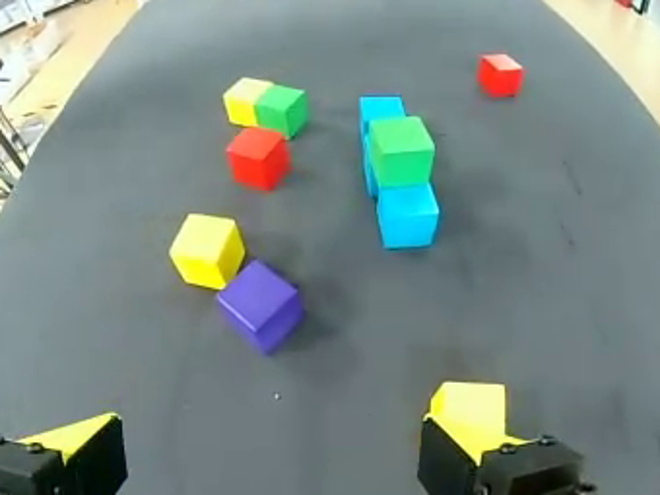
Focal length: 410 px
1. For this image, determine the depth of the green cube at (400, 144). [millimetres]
205
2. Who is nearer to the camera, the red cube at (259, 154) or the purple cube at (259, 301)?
purple cube
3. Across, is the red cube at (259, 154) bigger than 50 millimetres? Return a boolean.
false
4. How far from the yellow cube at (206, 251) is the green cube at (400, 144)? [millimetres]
119
